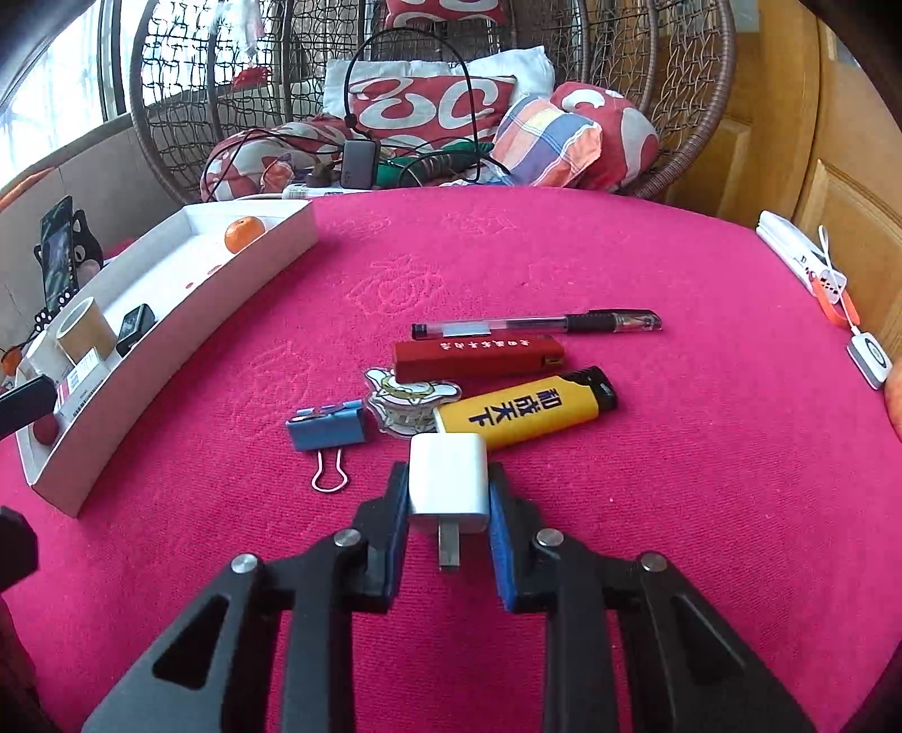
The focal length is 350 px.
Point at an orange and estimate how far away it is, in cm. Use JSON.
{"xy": [242, 230], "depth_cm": 25.2}
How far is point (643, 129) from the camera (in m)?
0.287
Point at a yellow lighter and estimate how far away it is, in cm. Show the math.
Pixel: (508, 416)
Edges: (520, 385), (533, 437)
Apparent span = √((533 − 520)² + (437 − 385)²) = 54 px
Real span ≈ 2.2 cm
Distance = focal length × real span ÷ apparent span = 350 × 2.2 ÷ 54 = 14.3 cm
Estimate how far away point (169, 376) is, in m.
0.173
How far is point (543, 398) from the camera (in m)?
0.138
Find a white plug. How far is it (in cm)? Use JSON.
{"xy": [449, 469], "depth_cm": 10.9}
